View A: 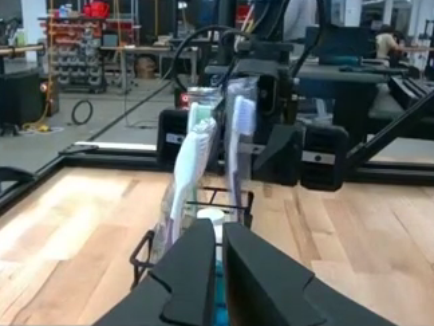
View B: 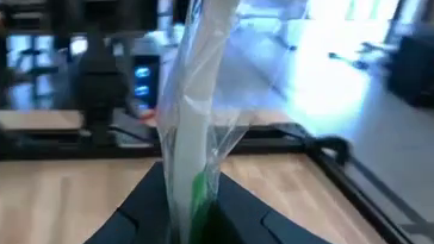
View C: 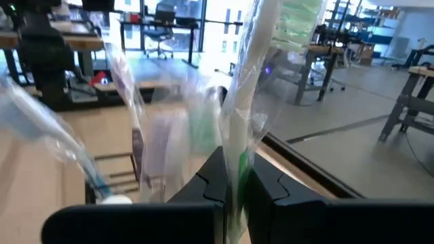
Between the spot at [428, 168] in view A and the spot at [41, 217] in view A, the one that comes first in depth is the spot at [41, 217] in view A.
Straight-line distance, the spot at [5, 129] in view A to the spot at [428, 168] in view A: 372.0 cm.
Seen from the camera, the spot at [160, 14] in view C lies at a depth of 398.6 cm.
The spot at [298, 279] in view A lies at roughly 7.5 cm from the camera.
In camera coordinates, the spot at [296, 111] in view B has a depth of 281.9 cm.
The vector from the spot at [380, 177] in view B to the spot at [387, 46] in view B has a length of 224.8 cm.
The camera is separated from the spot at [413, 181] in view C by 181.2 cm.
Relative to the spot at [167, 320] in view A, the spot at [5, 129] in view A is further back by 368.4 cm.
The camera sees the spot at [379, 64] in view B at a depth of 388.7 cm.
